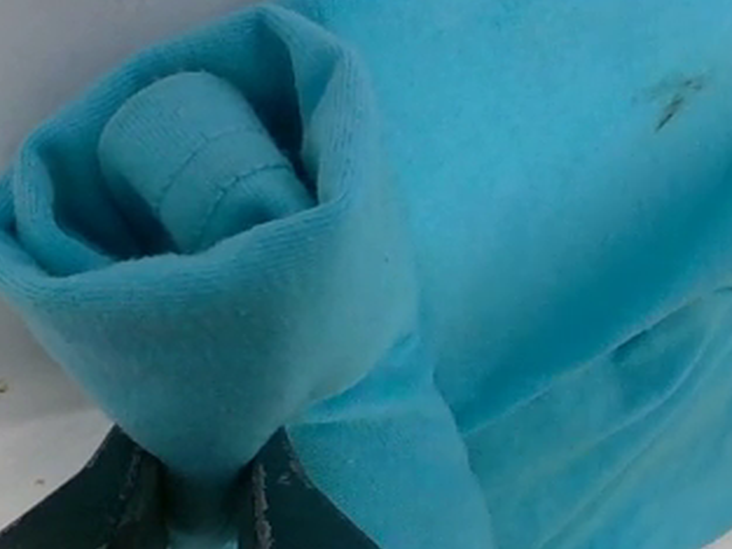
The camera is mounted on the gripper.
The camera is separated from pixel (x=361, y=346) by 13 cm.
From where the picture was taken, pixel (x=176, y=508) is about 9 cm away.
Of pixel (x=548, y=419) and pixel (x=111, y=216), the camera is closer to pixel (x=111, y=216).
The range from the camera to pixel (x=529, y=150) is 16 cm.
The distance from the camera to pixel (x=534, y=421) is 20 cm.
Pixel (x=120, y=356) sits 10 cm from the camera.
